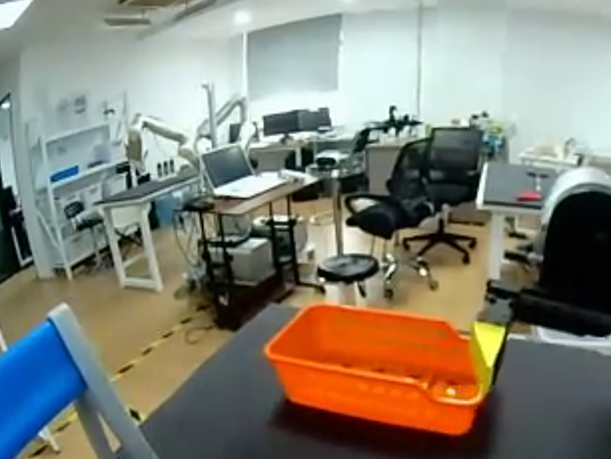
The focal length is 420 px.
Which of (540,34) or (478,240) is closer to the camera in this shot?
(478,240)

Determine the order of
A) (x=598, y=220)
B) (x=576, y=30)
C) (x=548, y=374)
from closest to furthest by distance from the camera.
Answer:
(x=598, y=220) → (x=548, y=374) → (x=576, y=30)

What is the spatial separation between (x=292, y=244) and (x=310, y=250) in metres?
0.589

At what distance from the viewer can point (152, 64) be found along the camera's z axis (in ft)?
16.375

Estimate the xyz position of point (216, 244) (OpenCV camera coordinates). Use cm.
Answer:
(-57.5, 7.3, 271.5)

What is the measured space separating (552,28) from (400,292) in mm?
3771

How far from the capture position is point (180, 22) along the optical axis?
4.535 meters

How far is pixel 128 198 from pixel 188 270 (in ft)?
2.387

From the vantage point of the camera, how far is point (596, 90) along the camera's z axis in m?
3.912

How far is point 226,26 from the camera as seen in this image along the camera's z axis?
5410 millimetres

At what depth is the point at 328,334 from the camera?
65.5 centimetres

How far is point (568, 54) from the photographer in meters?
3.952

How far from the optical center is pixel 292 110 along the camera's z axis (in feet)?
19.581

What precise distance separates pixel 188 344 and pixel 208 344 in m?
0.136

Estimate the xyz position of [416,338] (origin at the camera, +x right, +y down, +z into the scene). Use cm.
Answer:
(16.0, 15.8, 58.6)

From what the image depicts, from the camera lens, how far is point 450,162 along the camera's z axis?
10.374 ft

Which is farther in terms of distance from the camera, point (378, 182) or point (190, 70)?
point (190, 70)

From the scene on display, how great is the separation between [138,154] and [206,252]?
3.502ft

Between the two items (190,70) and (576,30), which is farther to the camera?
(190,70)

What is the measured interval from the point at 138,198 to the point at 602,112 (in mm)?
4731

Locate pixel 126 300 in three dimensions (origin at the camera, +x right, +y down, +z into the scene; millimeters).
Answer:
(-1422, 449, 3101)

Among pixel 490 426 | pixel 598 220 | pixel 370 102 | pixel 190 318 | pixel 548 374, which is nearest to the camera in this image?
pixel 598 220

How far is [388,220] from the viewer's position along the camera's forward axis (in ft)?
7.094
